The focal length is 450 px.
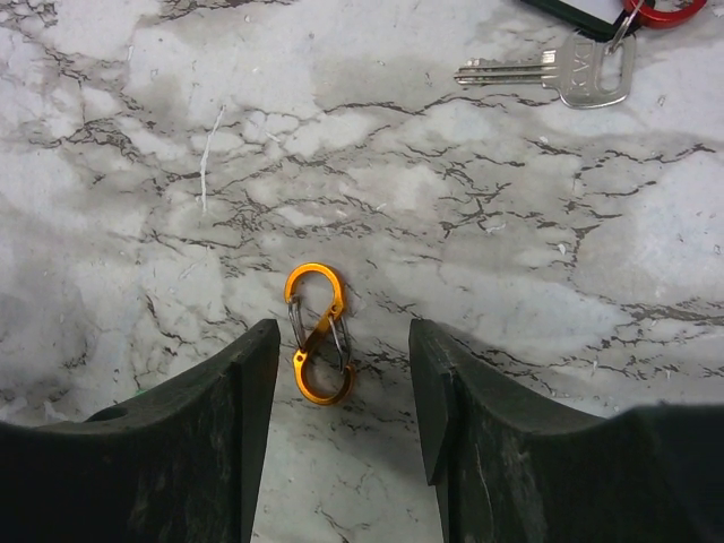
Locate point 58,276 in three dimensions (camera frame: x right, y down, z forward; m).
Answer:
(-0.143, 0.001, 0.205)

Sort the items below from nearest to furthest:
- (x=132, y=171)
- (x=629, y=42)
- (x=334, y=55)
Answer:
(x=629, y=42), (x=334, y=55), (x=132, y=171)

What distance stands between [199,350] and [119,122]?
10.7cm

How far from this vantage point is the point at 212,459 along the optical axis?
0.260 feet

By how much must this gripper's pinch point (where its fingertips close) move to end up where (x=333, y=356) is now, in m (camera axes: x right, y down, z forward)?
(-0.005, 0.012, 0.014)

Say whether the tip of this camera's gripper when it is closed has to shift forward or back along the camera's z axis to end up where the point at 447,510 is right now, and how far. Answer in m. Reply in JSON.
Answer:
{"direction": "back", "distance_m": 0.057}

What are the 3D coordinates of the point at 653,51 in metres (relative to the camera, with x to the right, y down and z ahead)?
(0.087, -0.067, 0.132)

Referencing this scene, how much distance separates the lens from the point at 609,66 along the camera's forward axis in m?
0.135

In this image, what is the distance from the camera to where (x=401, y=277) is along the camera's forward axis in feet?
0.510

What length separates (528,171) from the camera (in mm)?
143

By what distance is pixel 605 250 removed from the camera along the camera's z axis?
13.6 cm

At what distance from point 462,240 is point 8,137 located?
224mm

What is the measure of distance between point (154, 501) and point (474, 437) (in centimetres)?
4.8

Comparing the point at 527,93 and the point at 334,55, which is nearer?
the point at 527,93

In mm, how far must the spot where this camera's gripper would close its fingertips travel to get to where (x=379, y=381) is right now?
25

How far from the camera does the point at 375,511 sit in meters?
0.158

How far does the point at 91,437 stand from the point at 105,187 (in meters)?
0.184

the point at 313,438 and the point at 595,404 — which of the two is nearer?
the point at 595,404

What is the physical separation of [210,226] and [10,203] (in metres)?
0.118

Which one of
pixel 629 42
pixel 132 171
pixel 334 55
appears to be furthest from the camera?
pixel 132 171

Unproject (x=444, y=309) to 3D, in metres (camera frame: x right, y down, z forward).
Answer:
(0.027, 0.012, 0.151)

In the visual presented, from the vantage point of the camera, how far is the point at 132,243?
0.630ft

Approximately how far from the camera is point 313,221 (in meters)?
0.166

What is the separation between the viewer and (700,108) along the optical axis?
12.8cm

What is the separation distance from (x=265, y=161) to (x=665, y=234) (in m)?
0.138

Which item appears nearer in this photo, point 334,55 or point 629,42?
point 629,42

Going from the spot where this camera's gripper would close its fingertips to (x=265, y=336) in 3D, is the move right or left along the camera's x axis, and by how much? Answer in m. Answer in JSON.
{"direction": "left", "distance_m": 0.021}
